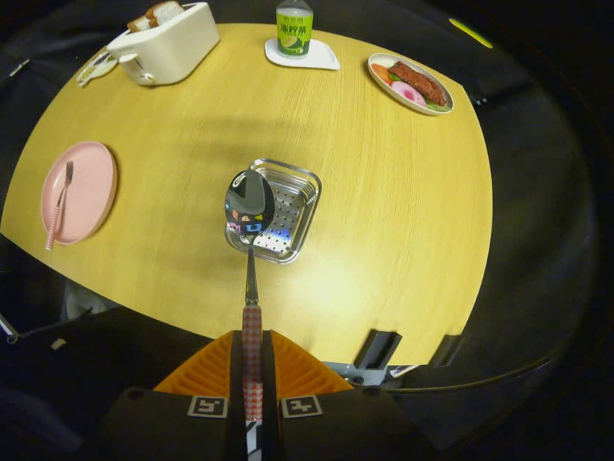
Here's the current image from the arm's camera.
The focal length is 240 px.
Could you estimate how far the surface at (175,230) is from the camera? 30.1 centimeters
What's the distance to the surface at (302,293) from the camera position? 31.1 centimeters
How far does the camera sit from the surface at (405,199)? 33.6 centimeters
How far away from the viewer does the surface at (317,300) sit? 31.3 centimeters
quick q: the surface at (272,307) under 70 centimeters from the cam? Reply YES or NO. YES
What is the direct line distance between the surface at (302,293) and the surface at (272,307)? 4.7 centimeters
